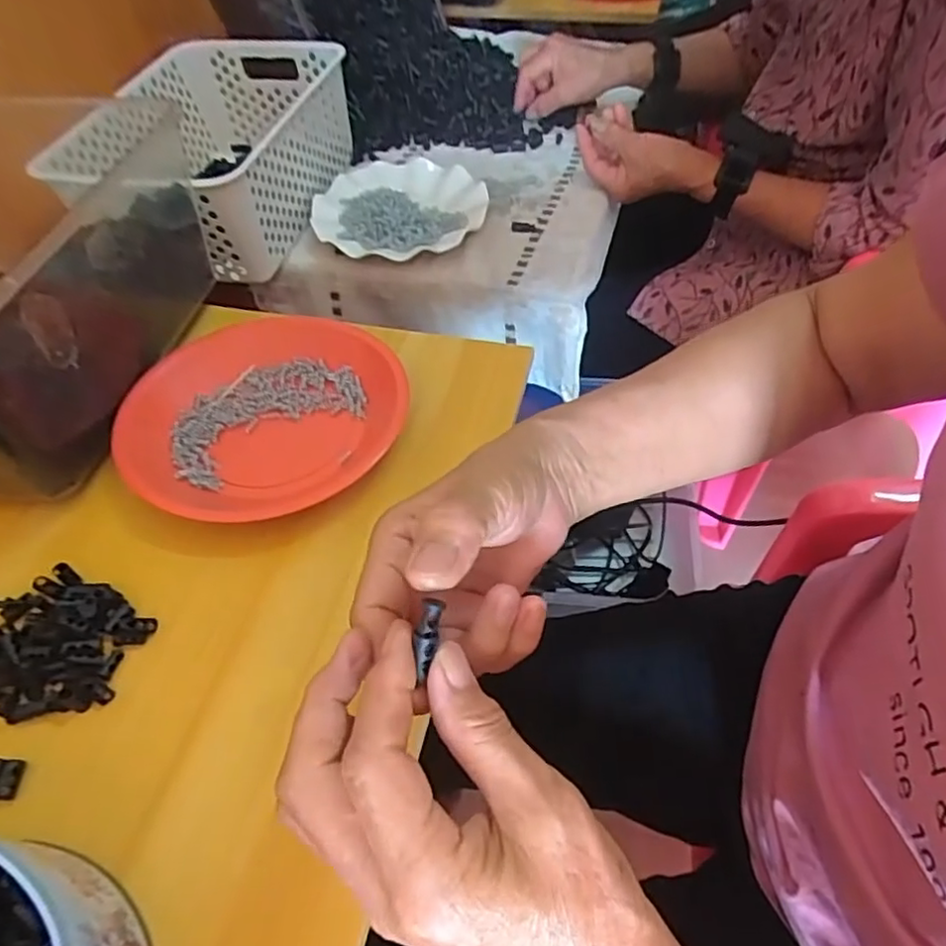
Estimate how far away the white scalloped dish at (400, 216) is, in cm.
69.7
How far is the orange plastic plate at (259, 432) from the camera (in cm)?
46.4
